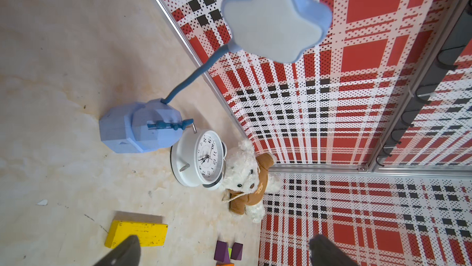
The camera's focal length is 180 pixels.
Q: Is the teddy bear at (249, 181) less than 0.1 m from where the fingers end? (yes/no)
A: No
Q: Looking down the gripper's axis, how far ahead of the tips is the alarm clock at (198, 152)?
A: Roughly 22.4 cm ahead of the tips.
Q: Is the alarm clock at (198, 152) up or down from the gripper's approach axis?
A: Move down.
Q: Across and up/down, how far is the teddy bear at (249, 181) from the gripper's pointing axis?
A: The gripper should go 6.2 cm right and 18.6 cm down.
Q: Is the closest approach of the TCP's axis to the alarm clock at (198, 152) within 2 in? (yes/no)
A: No
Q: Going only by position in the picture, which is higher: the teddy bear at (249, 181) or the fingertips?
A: In the picture, the teddy bear at (249, 181) appears higher than the fingertips.
